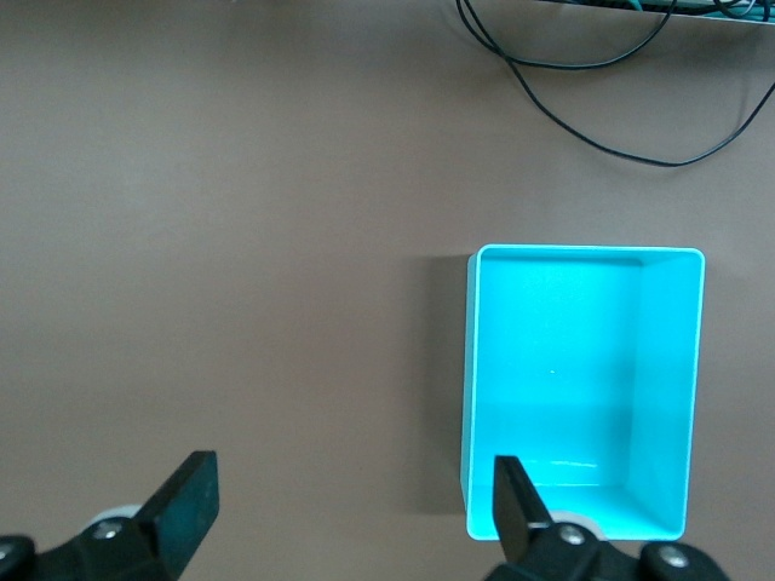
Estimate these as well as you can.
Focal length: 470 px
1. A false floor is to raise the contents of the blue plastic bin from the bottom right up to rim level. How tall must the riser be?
97 millimeters
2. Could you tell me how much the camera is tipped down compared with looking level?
86 degrees
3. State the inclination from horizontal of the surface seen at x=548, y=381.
0 degrees
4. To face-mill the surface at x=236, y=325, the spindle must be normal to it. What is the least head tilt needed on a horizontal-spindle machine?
90 degrees
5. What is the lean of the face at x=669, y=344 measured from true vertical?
2 degrees
